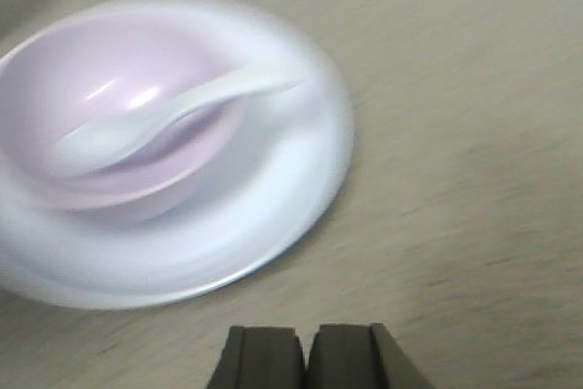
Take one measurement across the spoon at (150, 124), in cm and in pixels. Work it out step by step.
Real size: about 15.6 cm
Edge pixels: (47, 161), (297, 73)
Size in pixels = sqrt((297 - 47)^2 + (161 - 73)^2) = 265 px
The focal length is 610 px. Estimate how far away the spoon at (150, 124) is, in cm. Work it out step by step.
Distance = focal length * real size / size in pixels = 610 * 15.6 / 265 = 35.9 cm
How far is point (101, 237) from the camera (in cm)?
34.2
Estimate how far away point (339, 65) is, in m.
0.446
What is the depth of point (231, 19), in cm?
42.7
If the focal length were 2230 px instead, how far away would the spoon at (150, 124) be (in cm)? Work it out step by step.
Distance = focal length * real size / size in pixels = 2230 * 15.6 / 265 = 131.3 cm
